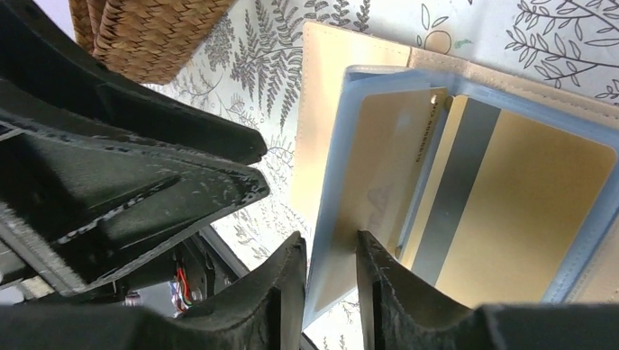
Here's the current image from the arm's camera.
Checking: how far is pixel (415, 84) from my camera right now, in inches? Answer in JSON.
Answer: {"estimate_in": 5.2}
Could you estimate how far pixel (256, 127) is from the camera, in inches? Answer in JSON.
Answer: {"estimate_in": 11.2}
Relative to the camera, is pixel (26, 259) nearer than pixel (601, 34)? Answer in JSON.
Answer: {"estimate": false}
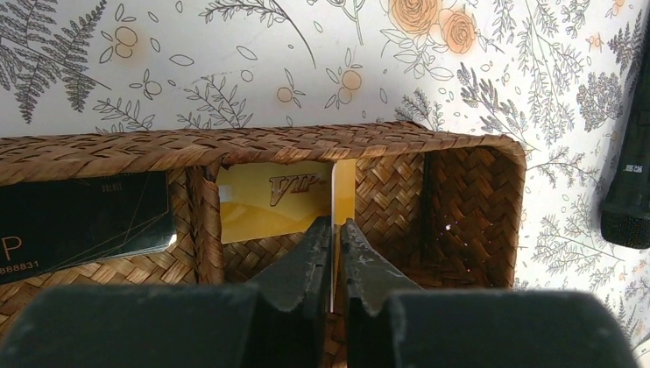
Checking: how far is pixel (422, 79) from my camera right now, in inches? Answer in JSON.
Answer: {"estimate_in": 9.5}
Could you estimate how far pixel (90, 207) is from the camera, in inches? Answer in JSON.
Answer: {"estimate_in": 6.7}
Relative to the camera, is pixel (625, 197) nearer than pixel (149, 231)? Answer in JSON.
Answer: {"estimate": false}
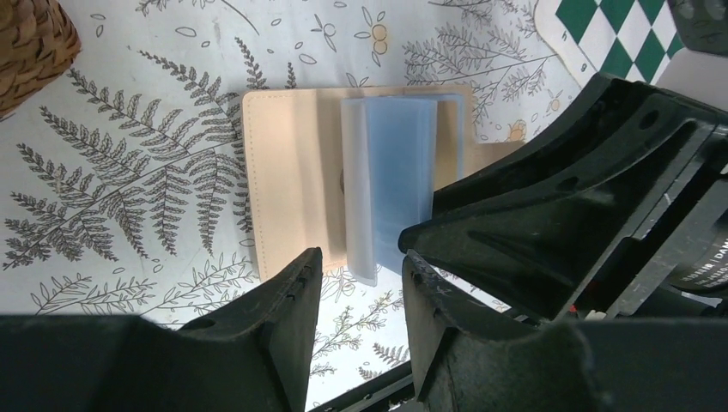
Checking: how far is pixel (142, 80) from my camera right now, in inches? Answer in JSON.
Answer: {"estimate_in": 6.6}
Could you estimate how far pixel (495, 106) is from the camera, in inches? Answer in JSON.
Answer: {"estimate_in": 10.6}
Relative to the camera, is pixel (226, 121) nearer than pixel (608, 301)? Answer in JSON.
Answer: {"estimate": false}
